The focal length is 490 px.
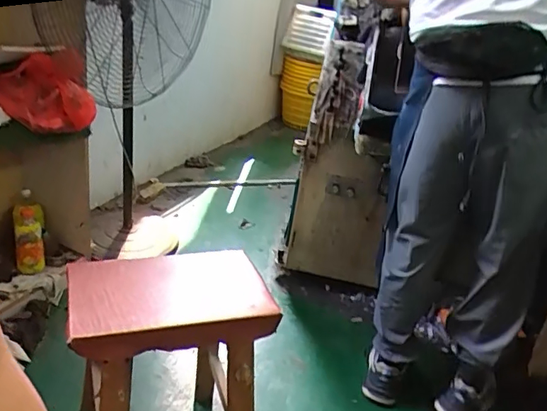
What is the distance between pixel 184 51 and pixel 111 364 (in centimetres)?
133.0

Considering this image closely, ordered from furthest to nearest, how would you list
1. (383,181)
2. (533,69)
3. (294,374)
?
(383,181) → (294,374) → (533,69)

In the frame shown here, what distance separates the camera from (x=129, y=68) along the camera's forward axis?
5.447 ft

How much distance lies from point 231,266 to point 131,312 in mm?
246

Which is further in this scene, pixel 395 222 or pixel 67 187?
pixel 67 187

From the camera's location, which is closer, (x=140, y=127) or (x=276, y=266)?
(x=276, y=266)

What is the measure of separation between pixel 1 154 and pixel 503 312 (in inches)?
64.13

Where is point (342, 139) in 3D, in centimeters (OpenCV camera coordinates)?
(22.9, -21.9, 164.4)

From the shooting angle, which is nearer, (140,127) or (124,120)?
(124,120)

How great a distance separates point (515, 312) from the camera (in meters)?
1.240

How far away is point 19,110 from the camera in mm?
1326

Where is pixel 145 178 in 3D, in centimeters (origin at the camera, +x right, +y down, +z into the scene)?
(-70.1, -14.9, 262.6)

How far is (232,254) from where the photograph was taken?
1057 millimetres

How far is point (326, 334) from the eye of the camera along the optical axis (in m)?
1.696

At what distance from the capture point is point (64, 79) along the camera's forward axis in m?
1.309

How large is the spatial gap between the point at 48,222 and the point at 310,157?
3.162 ft

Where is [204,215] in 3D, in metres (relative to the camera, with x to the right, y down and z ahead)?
(-0.377, 0.052, 2.618)

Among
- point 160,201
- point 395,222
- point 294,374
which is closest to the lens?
point 395,222

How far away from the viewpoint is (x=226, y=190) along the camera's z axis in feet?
8.858

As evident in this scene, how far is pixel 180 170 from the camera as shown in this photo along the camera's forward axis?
2916 millimetres

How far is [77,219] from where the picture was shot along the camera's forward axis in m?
1.712

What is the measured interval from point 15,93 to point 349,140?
3.398 feet

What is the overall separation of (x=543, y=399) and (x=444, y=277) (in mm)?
493
